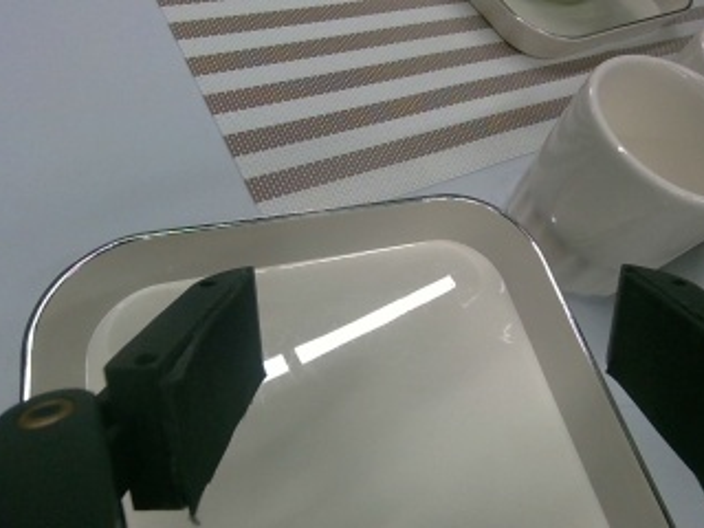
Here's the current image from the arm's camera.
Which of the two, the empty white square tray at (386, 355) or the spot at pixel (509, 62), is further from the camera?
The spot at pixel (509, 62).

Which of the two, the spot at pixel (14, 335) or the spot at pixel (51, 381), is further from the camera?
The spot at pixel (14, 335).

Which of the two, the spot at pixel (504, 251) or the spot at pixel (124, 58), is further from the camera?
The spot at pixel (124, 58).

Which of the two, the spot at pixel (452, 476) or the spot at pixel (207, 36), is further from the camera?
The spot at pixel (207, 36).

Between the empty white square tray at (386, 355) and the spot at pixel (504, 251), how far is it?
~5.6 cm.

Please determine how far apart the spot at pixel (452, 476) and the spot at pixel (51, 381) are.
~11.2 cm.

